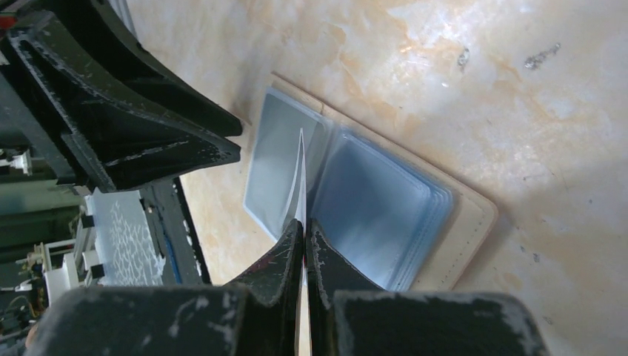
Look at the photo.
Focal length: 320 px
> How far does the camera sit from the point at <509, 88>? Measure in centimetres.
11.2 centimetres
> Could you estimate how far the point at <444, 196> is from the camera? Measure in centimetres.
13.2 centimetres
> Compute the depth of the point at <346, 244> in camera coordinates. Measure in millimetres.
171 millimetres
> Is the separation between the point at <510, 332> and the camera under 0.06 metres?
Yes
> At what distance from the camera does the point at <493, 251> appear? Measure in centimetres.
12.2 centimetres
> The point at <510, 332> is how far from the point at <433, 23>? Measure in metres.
0.129 metres
